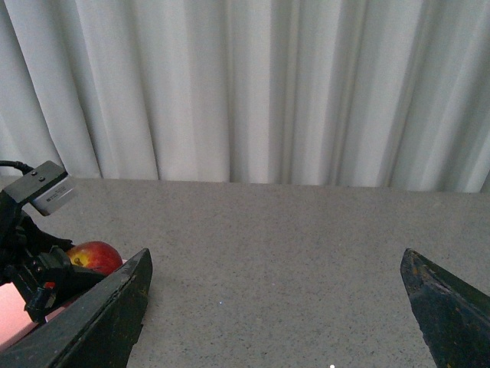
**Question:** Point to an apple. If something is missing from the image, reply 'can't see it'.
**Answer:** (96, 255)

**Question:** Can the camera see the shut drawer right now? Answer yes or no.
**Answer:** no

